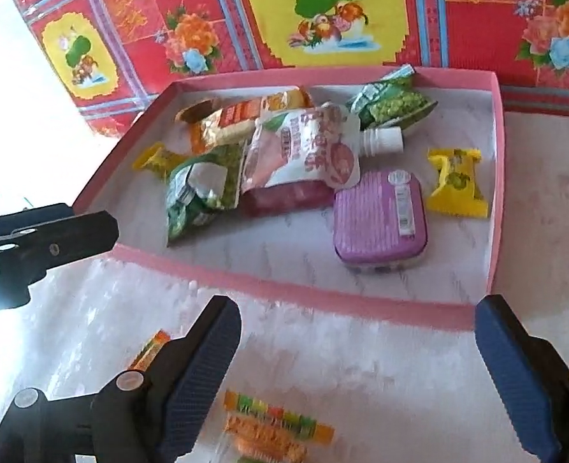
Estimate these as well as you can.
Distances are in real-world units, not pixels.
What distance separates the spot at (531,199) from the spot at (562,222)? It's about 2.4cm.
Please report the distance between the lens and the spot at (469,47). 21.5cm or so.
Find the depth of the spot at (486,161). That's 20.7cm.
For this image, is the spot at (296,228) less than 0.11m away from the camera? no
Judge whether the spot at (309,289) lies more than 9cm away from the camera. yes
